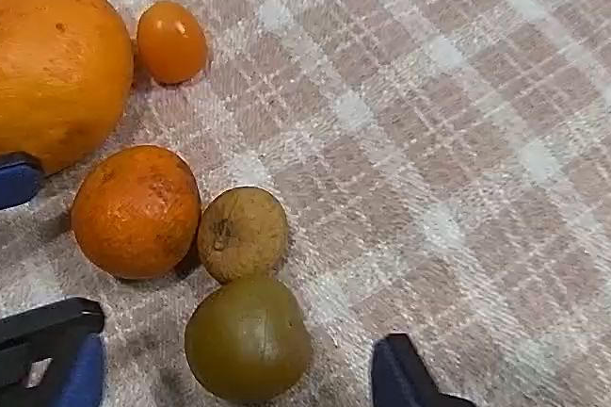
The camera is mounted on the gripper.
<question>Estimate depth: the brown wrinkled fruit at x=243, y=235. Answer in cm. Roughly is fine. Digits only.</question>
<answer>16</answer>
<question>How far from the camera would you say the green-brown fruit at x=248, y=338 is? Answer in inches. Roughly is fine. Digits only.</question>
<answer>6</answer>
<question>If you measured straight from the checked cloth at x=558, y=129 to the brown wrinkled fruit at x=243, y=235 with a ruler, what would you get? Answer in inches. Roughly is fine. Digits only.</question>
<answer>4</answer>
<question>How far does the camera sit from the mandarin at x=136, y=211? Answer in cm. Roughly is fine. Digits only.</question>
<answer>16</answer>
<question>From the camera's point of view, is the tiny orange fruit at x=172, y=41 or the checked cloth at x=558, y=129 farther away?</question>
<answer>tiny orange fruit</answer>
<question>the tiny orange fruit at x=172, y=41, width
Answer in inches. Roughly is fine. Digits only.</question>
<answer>1</answer>
